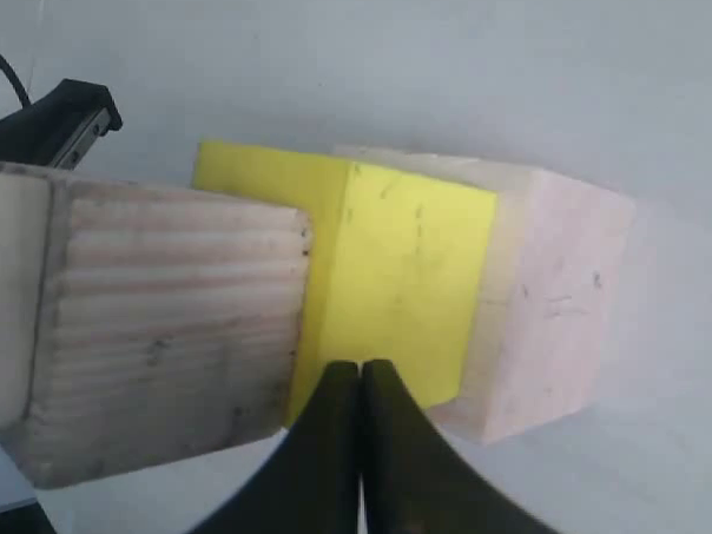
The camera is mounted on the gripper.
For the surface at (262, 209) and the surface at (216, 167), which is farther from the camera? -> The surface at (216, 167)
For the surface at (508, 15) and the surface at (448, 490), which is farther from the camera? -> The surface at (508, 15)
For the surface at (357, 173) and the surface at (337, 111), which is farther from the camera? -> The surface at (337, 111)
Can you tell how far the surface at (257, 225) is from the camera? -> 11.1 cm
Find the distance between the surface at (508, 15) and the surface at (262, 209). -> 19.0 cm
